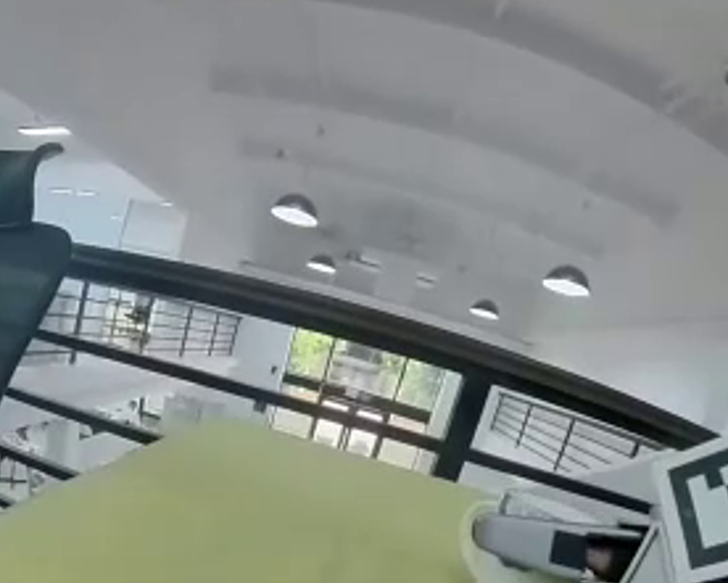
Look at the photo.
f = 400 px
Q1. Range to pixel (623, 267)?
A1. The z-distance from the camera to pixel (623, 267) is 4.84 meters.

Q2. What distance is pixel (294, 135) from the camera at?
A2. The distance from the camera to pixel (294, 135) is 4.86 meters.

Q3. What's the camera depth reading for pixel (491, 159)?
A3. The camera is separated from pixel (491, 159) by 4.42 meters.

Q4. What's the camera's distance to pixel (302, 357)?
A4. From where the picture was taken, pixel (302, 357) is about 7.20 meters away.

